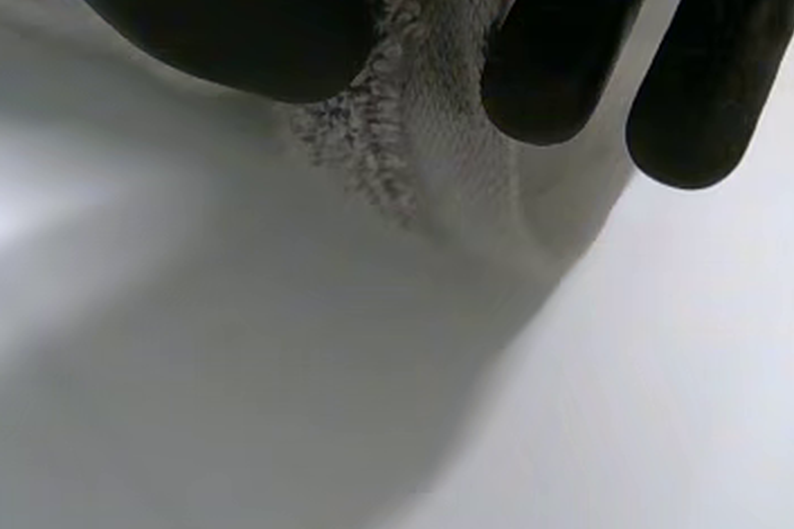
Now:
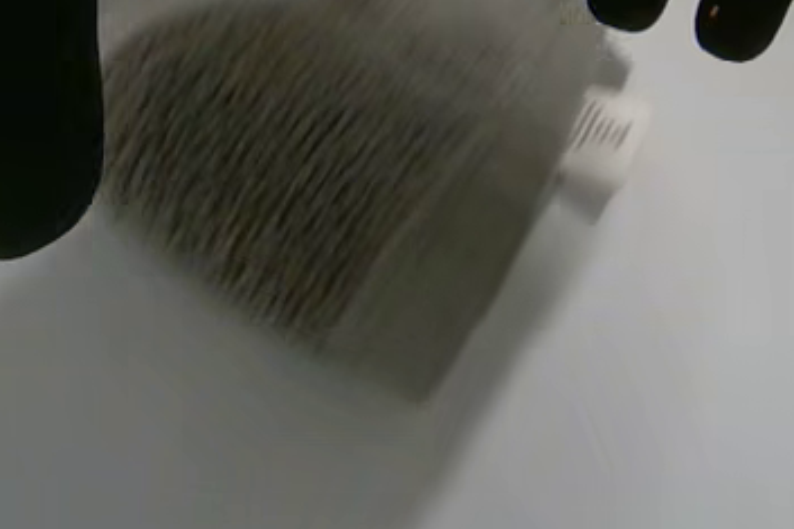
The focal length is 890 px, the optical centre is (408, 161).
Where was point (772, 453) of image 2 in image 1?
out of view
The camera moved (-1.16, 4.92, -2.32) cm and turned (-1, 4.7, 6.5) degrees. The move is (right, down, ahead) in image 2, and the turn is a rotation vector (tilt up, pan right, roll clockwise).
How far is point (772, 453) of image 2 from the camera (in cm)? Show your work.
Match in image 1: out of view, so can't triangulate
Estimated depth ≈ 22.3 cm
